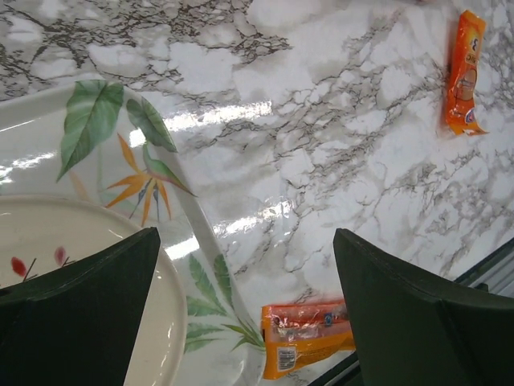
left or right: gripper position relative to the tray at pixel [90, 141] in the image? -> right
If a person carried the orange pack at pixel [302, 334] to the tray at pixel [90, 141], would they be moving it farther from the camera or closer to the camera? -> closer
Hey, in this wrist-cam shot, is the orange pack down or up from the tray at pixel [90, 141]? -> down
